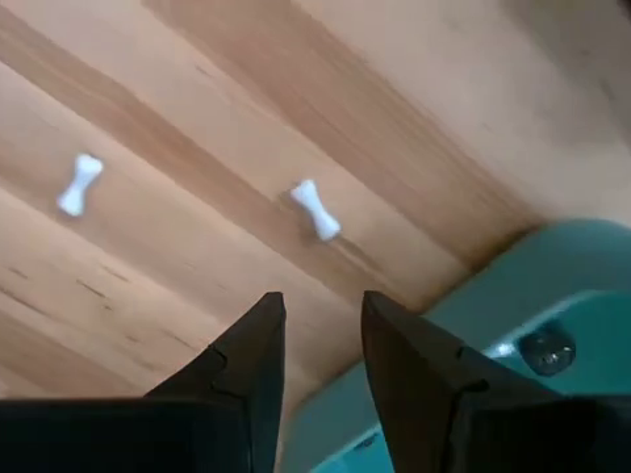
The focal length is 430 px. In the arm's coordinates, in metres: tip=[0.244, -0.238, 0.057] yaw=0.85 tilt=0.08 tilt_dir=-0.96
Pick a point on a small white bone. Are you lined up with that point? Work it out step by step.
Small white bone: pixel (304, 192)
Spot straight below the gripper: (318, 213)
Offset right in the picture ≈ -0.006 m
Offset up in the picture ≈ 0.010 m
Picture right, in the arm's axes = (cos(yaw), sin(yaw)) = (cos(0.85), sin(0.85)) = (0.660, 0.751)
Picture up, in the arm's axes = (-sin(yaw), cos(yaw)) = (-0.751, 0.660)
Move = offset right * picture right + offset up * picture up = -0.006 * (0.660, 0.751) + 0.010 * (-0.751, 0.660) = (-0.011, 0.002) m
New position = tip + move = (0.244, -0.238) + (-0.011, 0.002) = (0.233, -0.236) m
Length of the move = sqrt((-0.011)^2 + 0.002^2) = 0.011 m
Lined up (within 0.02 m)? 0.011 < 0.02, so yes
